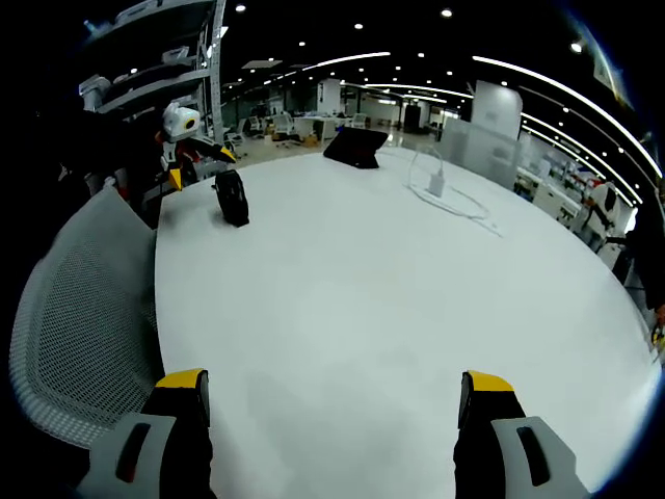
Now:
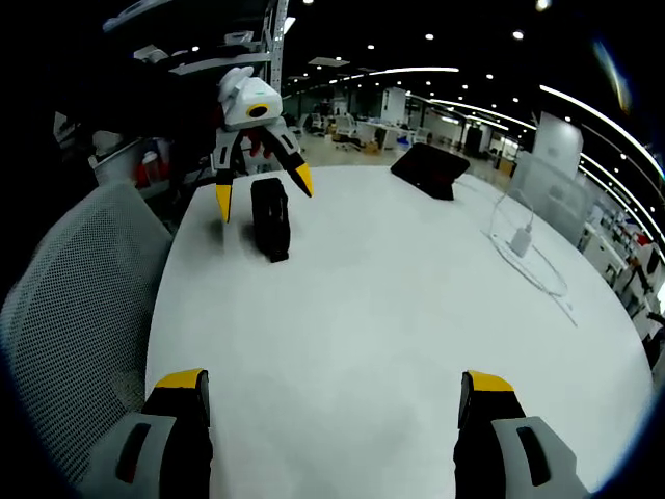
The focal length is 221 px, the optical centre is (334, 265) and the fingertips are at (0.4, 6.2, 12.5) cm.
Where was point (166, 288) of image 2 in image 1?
[161, 282]
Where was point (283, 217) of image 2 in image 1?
[242, 196]
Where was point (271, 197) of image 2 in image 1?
[232, 181]
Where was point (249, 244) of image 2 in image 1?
[219, 222]
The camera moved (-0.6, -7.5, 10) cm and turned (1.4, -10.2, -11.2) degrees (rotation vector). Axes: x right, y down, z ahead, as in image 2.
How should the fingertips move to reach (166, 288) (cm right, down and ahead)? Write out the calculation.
Match in image 1: (161, 282)
Lens distortion: too large to triangulate
Estimated depth ≈ 21.9 cm
Right of the camera ≈ -21.1 cm
Down from the camera ≈ 2.9 cm
Offset = (right, down, depth) - fingertips = (-21.1, 2.9, 21.9) - (0.4, 6.2, 12.5) = (-21.5, -3.3, 9.4) cm
Between the fingers? no
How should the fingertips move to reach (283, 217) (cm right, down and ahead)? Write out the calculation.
Match in image 1: (242, 196)
Lens distortion: too large to triangulate
Estimated depth ≈ 27.0 cm
Right of the camera ≈ -6.5 cm
Down from the camera ≈ -6.1 cm
Offset = (right, down, depth) - fingertips = (-6.5, -6.1, 27.0) - (0.4, 6.2, 12.5) = (-6.9, -12.3, 14.5) cm
Between the fingers? no
